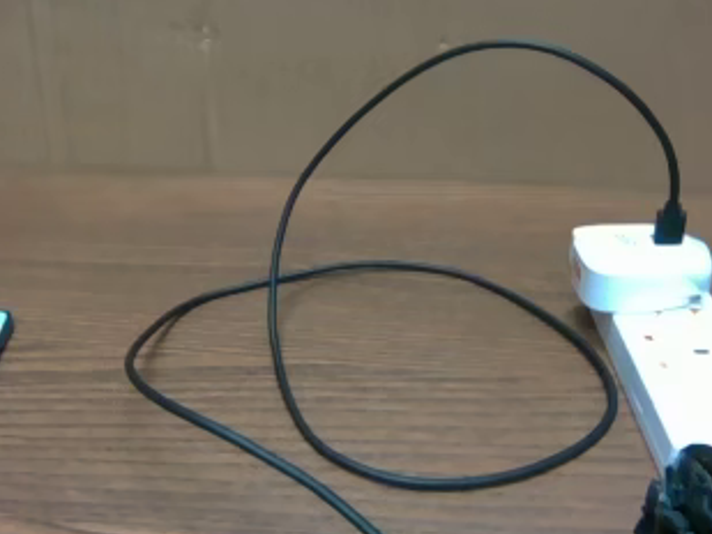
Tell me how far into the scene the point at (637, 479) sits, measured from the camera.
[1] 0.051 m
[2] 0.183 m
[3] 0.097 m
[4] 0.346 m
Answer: 4
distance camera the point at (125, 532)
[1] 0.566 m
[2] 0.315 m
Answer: 2
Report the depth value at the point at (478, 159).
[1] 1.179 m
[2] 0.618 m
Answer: 2
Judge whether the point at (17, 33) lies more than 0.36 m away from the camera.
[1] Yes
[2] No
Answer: 1
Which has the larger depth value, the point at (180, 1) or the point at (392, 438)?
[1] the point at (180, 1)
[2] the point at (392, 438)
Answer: 1
